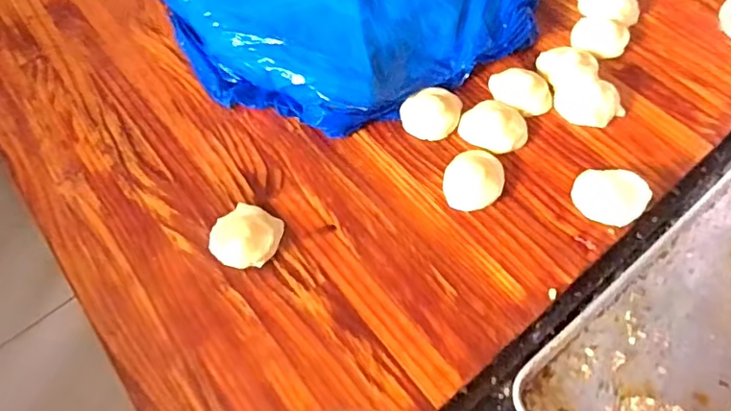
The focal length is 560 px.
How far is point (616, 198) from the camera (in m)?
0.678
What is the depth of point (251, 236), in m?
0.682
